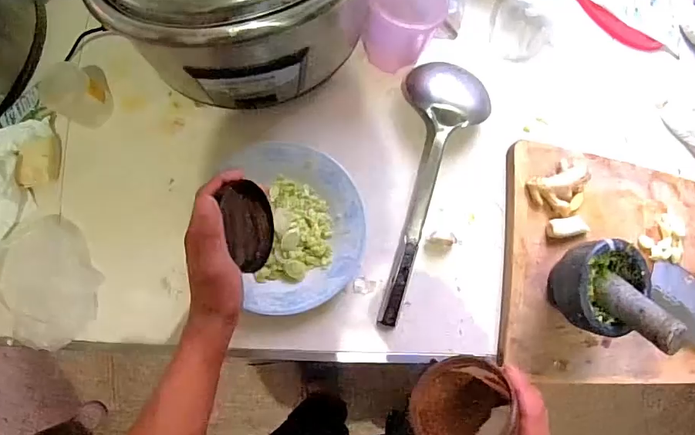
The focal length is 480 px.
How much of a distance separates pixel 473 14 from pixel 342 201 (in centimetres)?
35.1

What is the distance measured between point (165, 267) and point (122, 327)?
98 mm

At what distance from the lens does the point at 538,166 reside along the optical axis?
1.942 ft

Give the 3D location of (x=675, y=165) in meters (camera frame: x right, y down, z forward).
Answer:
(0.546, -0.119, 0.661)

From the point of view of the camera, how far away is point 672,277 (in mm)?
594

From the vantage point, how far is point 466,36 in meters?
0.637

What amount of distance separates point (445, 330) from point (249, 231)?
28.7 centimetres

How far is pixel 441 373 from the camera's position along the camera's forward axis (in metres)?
0.359

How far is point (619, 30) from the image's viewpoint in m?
0.680

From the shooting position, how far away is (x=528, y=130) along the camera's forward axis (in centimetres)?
62.8

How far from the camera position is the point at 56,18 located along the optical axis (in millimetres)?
598

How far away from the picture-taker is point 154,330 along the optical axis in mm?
567

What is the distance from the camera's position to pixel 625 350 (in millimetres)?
573

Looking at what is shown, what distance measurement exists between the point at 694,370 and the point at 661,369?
8.0 centimetres

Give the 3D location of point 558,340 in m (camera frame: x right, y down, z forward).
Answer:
(0.280, 0.150, 0.567)

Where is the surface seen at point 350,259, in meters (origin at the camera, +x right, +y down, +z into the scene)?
(0.003, 0.048, 0.555)
